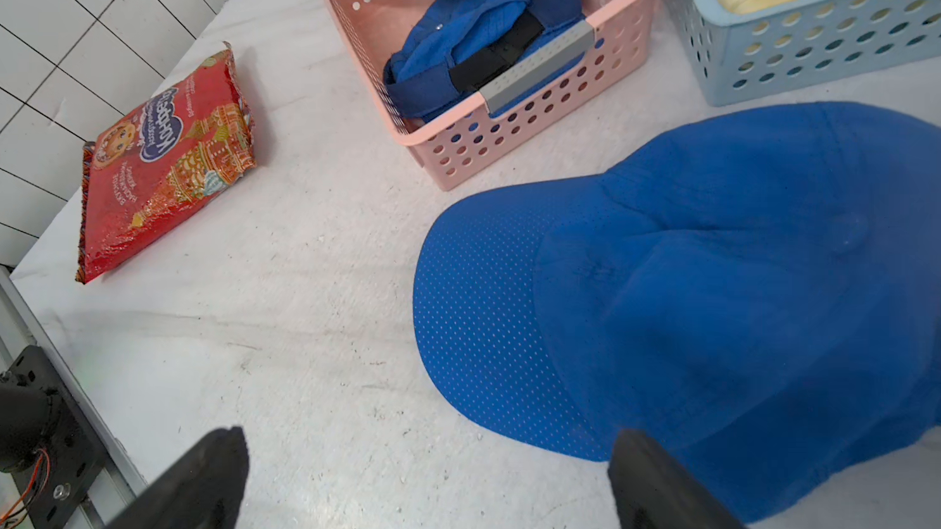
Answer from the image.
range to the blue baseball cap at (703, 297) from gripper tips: 14.1 centimeters.
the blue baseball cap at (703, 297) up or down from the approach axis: Down.
